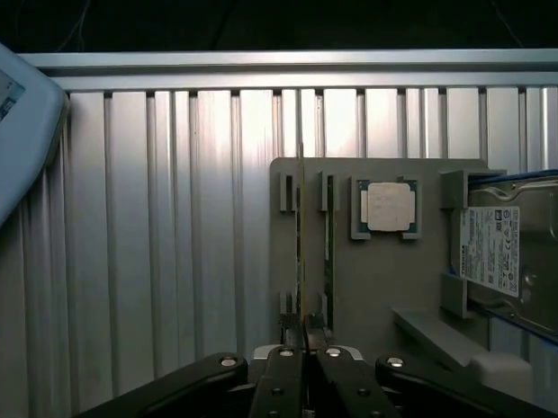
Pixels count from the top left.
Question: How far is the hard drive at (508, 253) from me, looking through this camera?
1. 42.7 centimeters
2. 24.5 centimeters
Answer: 2

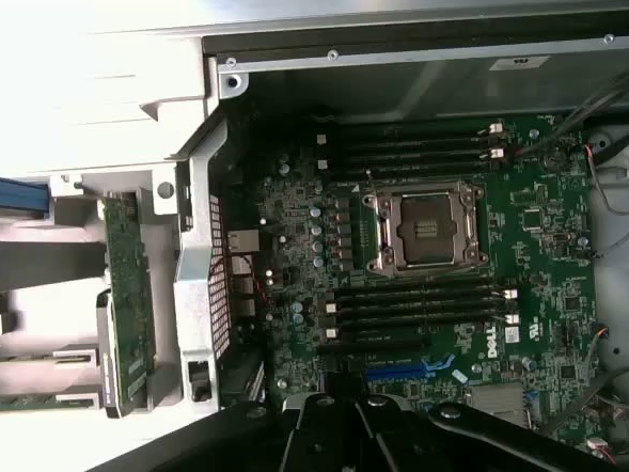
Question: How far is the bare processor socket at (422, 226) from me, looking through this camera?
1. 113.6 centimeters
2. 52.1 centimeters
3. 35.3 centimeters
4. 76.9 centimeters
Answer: 3

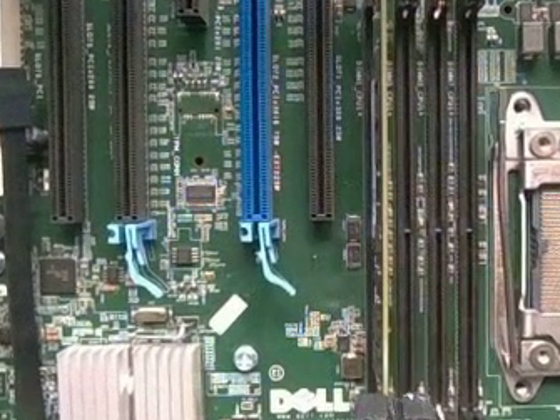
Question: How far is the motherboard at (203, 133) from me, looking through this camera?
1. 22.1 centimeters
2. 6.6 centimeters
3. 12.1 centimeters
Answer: 1

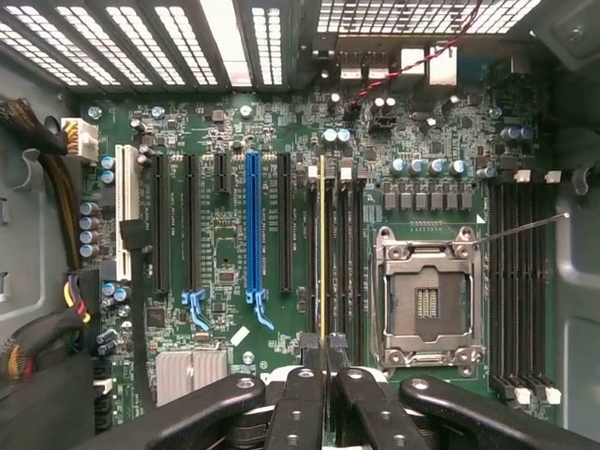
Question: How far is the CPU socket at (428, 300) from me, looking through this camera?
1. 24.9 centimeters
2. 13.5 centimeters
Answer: 1

